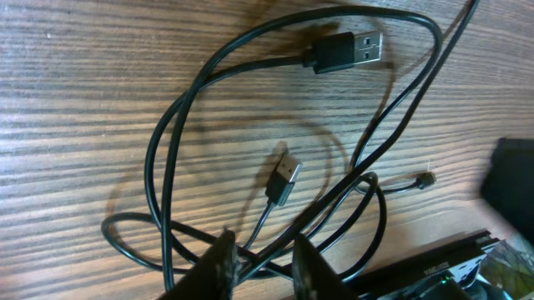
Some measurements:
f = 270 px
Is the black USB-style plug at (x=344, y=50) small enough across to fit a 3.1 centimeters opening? yes
